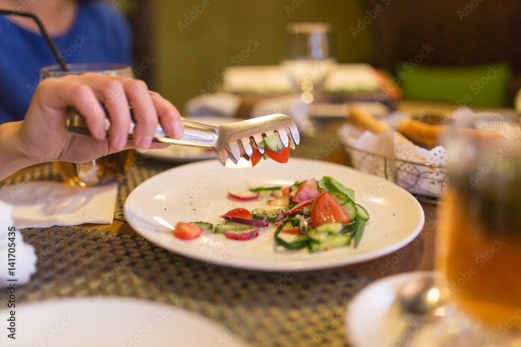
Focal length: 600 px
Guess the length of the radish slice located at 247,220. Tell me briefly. It's about 0.040 m long.
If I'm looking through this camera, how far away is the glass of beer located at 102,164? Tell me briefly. Estimated at 0.615 m.
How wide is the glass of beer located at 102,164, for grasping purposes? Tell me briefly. Maybe 0.082 m.
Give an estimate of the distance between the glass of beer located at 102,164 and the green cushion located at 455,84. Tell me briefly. It comes to 1.262 m.
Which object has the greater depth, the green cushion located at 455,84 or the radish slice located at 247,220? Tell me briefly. That would be the green cushion.
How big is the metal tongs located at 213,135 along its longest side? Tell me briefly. I'd say 0.201 m.
